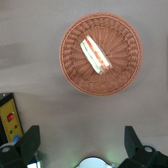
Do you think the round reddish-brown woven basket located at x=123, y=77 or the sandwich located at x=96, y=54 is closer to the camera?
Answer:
the sandwich
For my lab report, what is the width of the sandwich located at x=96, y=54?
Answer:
approximately 5.3 centimeters
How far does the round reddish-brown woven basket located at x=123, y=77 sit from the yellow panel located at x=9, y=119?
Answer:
approximately 48.2 centimeters
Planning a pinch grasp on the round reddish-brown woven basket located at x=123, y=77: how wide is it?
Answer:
approximately 29.2 centimeters
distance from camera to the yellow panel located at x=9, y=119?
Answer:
approximately 57.5 centimeters
